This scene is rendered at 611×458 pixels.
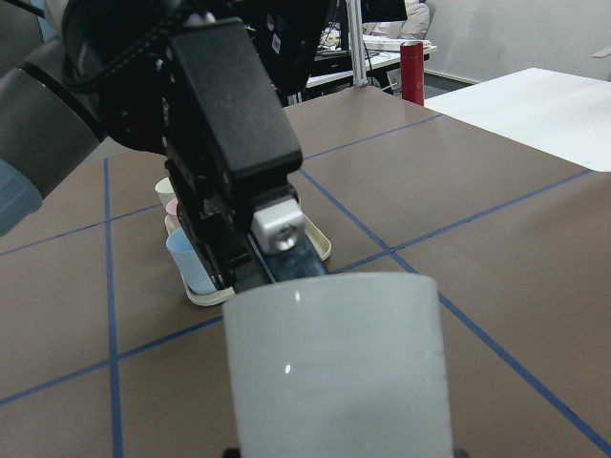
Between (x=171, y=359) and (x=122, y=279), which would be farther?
(x=122, y=279)

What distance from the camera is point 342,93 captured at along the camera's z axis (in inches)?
53.08

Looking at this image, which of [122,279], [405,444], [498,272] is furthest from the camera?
[122,279]

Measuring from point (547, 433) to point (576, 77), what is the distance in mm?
1421

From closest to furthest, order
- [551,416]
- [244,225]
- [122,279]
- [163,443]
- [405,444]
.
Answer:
[405,444] < [244,225] < [551,416] < [163,443] < [122,279]

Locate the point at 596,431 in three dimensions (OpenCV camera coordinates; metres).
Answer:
(0.252, 0.178, 0.382)

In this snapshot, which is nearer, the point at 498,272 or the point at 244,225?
the point at 244,225

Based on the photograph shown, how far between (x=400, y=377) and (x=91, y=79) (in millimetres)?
175

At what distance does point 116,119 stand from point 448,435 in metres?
0.197

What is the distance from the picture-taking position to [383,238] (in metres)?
0.678

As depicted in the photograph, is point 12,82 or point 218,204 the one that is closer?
point 218,204

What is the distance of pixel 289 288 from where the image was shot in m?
0.114

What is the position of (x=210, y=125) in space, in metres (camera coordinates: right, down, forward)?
(-0.035, -0.038, 0.163)

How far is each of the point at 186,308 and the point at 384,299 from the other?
1.766 feet

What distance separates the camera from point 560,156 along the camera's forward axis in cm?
101.7

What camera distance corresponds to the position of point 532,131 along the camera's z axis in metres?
1.150

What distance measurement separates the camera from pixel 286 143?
0.168 metres

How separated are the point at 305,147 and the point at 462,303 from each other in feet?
1.991

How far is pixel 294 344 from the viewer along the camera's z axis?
111mm

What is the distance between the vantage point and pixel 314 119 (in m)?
1.193

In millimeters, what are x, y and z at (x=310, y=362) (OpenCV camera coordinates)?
(1, 34, 110)

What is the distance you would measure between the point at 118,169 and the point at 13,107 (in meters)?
0.898

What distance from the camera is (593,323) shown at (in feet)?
1.568
